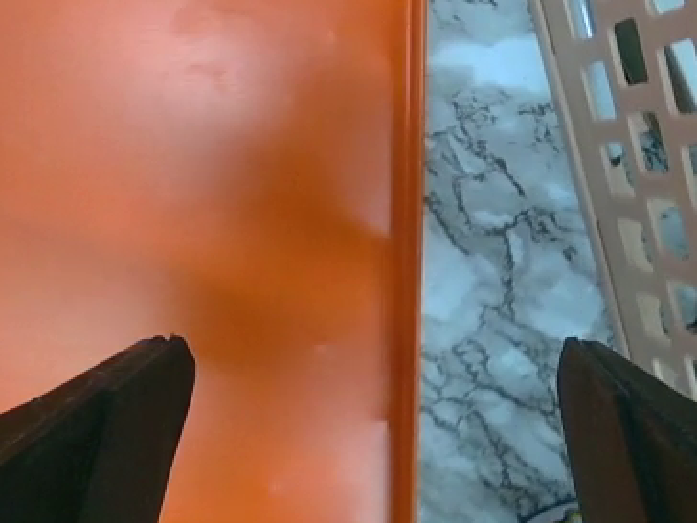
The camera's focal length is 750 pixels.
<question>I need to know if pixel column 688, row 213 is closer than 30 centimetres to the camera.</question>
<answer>yes</answer>
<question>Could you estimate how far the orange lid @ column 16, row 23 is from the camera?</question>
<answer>19.6 centimetres</answer>
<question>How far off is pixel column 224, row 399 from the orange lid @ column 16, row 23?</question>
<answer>11.3 centimetres</answer>
